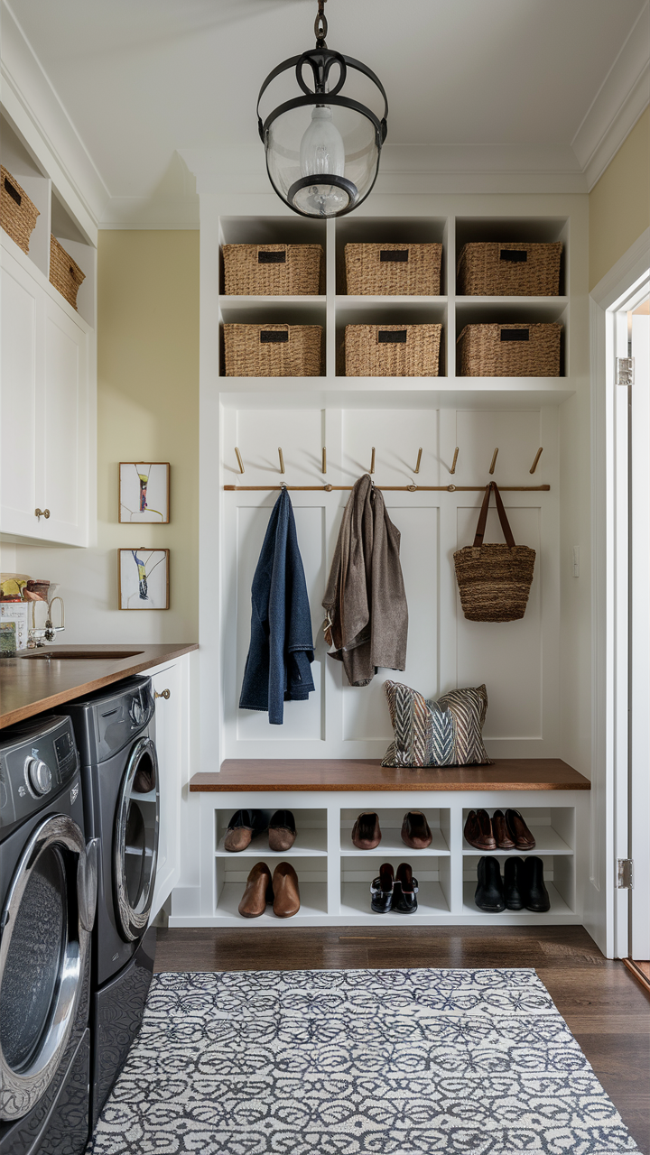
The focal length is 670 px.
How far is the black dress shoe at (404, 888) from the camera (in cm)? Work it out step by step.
Edge pixels: (407, 863), (404, 913)
True size across the line of sight ≈ 17.9 cm
Size in pixels = sqrt((407 - 404)^2 + (913 - 863)^2) = 50 px
Depth = focal length * true size / size in pixels = 670 * 17.9 / 50 = 239.9 cm
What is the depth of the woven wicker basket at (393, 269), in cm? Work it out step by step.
Edge pixels: (345, 269), (440, 269)
True size across the line of sight ≈ 35.4 cm
Size in pixels = 440 - 345 = 95 px
Depth = focal length * true size / size in pixels = 670 * 35.4 / 95 = 249.7 cm
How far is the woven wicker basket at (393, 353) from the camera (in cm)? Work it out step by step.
Edge pixels: (344, 350), (439, 350)
True size across the line of sight ≈ 35.3 cm
Size in pixels = 439 - 344 = 95 px
Depth = focal length * true size / size in pixels = 670 * 35.3 / 95 = 249.0 cm
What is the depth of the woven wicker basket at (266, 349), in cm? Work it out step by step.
Edge pixels: (224, 349), (320, 349)
True size across the line of sight ≈ 35.8 cm
Size in pixels = 320 - 224 = 96 px
Depth = focal length * true size / size in pixels = 670 * 35.8 / 96 = 249.9 cm
